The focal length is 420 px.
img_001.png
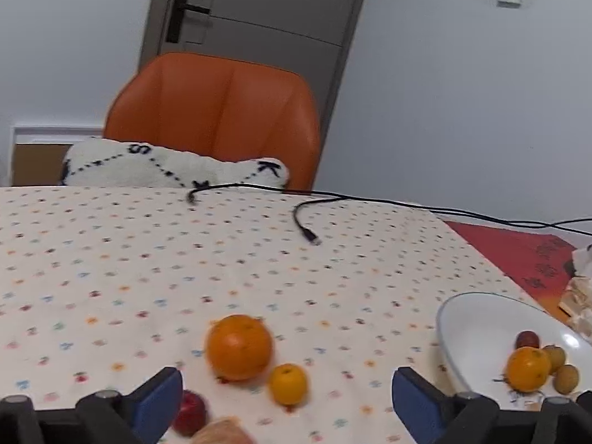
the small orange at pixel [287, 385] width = 2.5cm
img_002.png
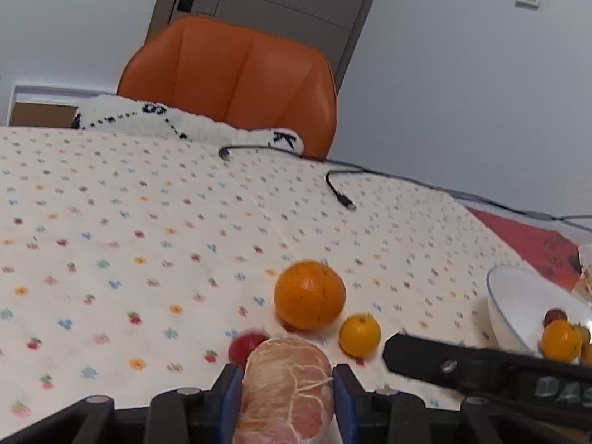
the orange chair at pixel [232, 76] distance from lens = 85.4cm
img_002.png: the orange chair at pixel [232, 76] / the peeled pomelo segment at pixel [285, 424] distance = 89.2cm
